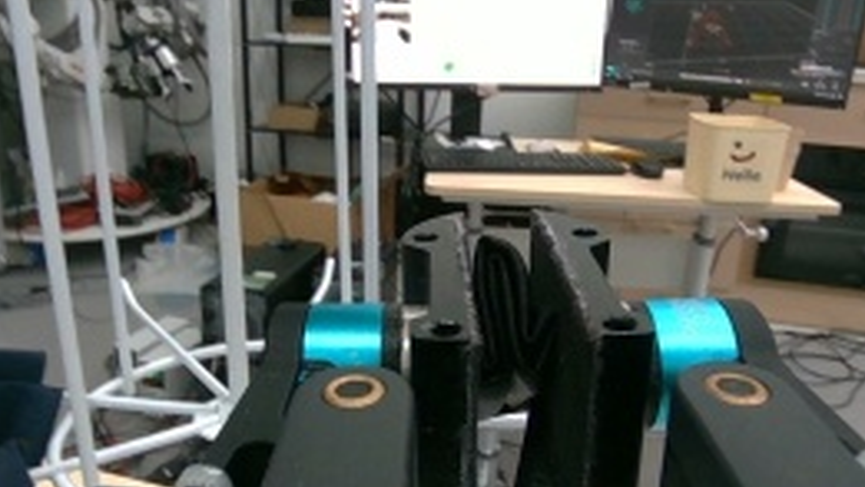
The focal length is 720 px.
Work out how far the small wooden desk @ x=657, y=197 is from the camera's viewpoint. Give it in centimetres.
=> 136.6 centimeters.
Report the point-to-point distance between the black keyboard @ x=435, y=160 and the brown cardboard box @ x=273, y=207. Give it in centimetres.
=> 128.5 centimeters.
